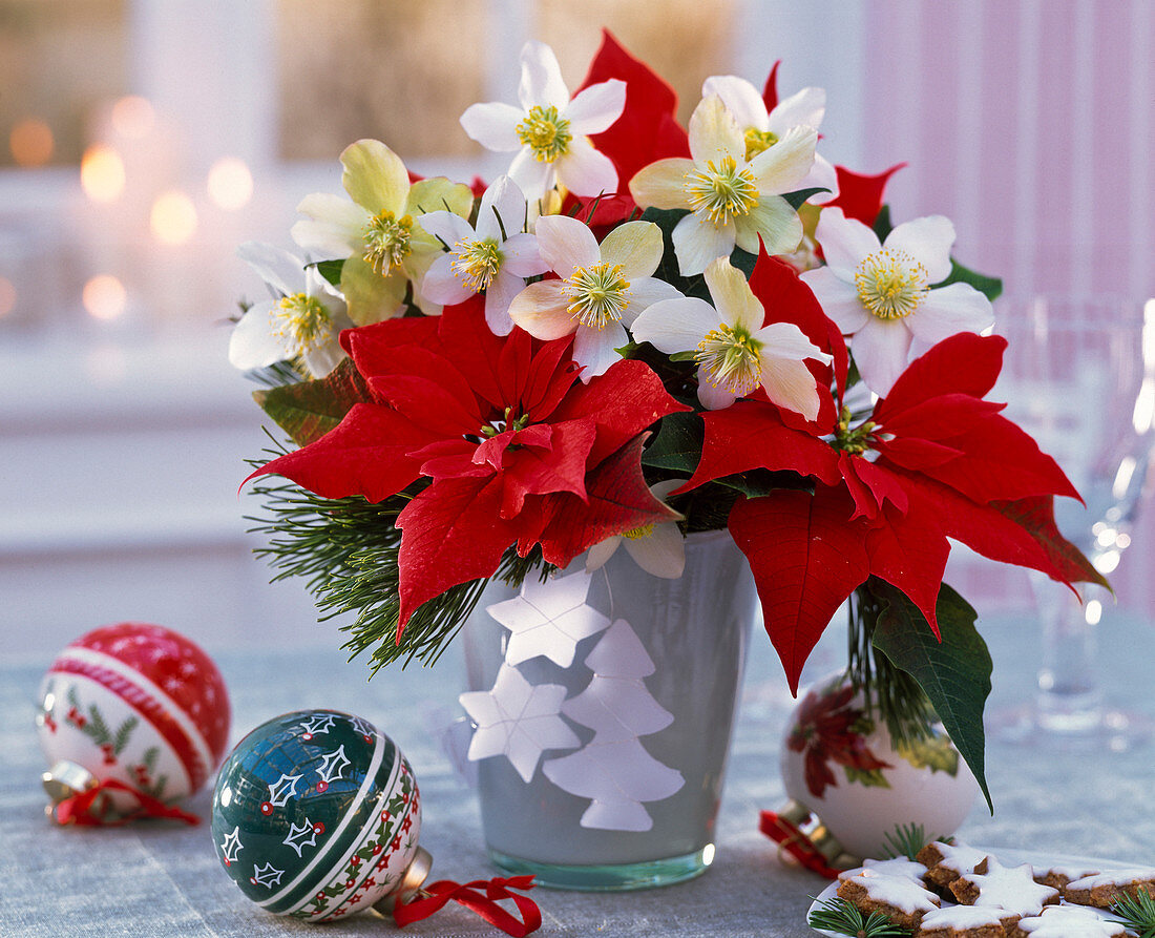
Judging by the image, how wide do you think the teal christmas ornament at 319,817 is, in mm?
around 80 mm
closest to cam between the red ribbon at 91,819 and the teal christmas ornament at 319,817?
the teal christmas ornament
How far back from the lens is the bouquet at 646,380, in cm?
around 67.6 cm
